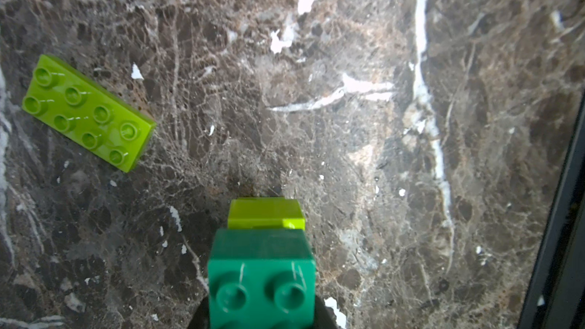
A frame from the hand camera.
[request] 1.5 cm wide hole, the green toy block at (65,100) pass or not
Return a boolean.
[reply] false
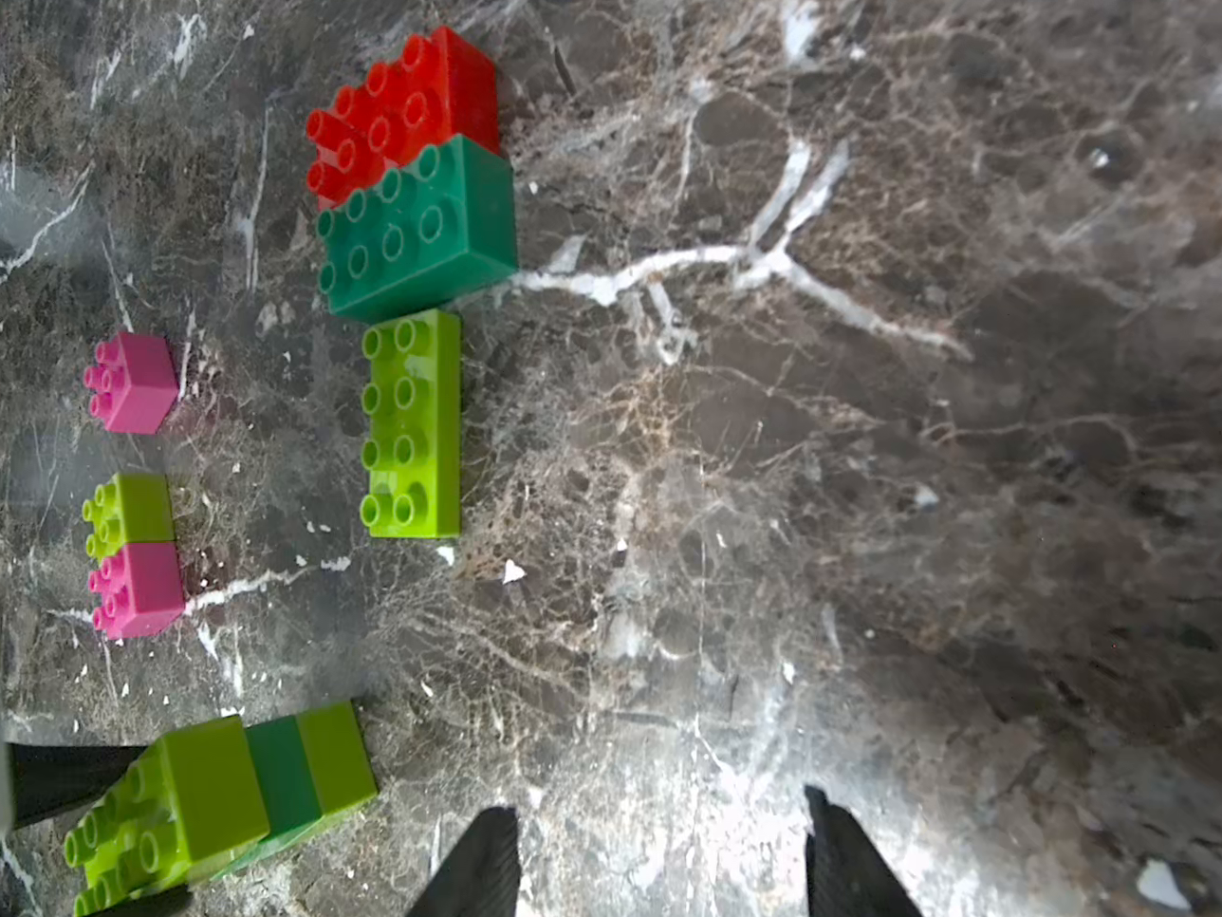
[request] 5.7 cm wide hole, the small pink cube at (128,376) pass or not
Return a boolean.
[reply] true
